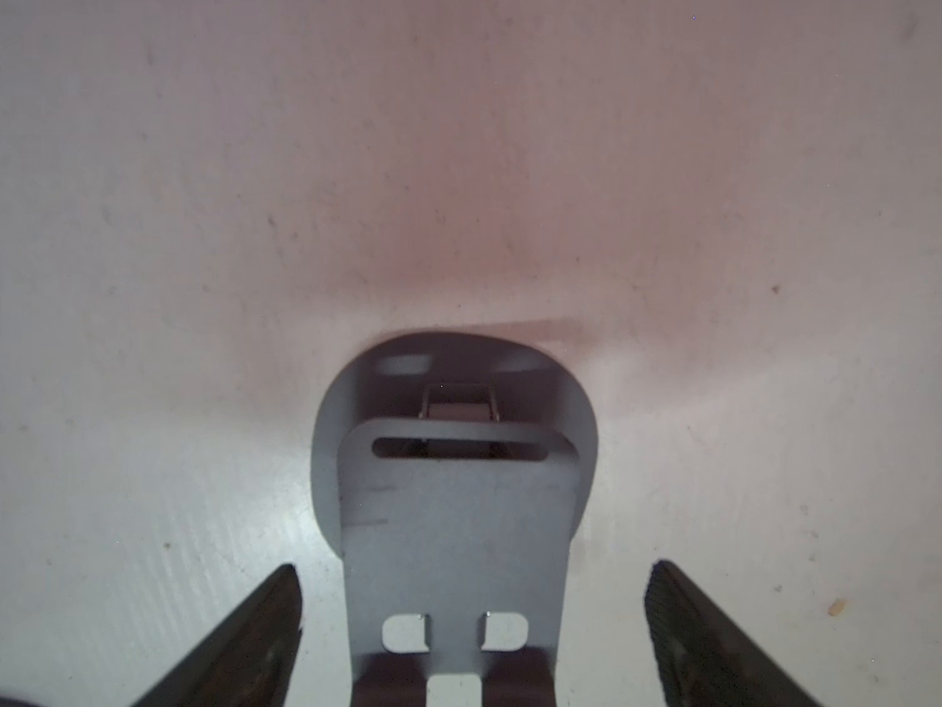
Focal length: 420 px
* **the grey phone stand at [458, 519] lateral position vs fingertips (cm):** 0.6 to the left
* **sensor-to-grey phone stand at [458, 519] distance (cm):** 10.7
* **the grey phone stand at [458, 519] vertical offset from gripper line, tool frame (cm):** 0.4 up
